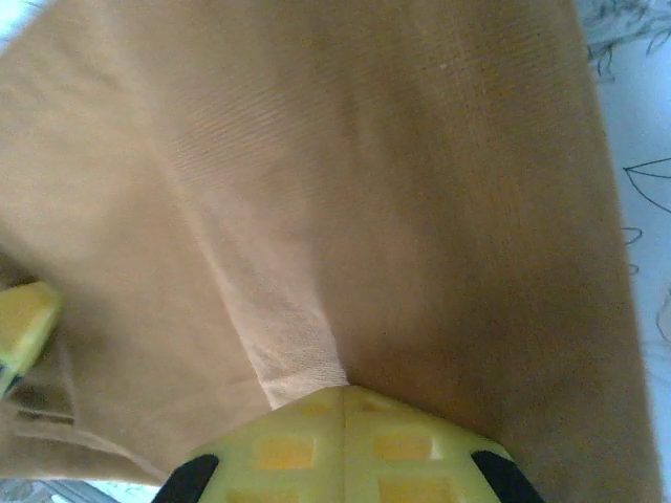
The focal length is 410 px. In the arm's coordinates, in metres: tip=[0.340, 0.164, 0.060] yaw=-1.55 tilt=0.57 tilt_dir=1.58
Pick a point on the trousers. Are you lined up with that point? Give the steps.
Trousers: at (283, 335)
Spot straight below the gripper: (387, 353)
Gap right in the picture ≈ -0.034 m
Gap up in the picture ≈ -0.005 m, ignoring height (the point only appears above the landing spot because of the viewpoint)
Picture right, in the arm's axes = (cos(yaw), sin(yaw)) = (cos(-1.55), sin(-1.55)) = (0.021, -1.000)
Picture up, in the arm's axes = (-sin(yaw), cos(yaw)) = (1.000, 0.021)
Move = gap right × picture right + gap up × picture up = -0.034 × (0.021, -1.000) + (-0.005) × (1.000, 0.021) = (-0.006, 0.034) m
Target = tip + move = (0.340, 0.164) + (-0.006, 0.034) = (0.334, 0.198) m
Length of the move = √((-0.006)² + 0.034²) = 0.035 m
Lined up (within 0.02 m)? 0.035 ≥ 0.02, so no
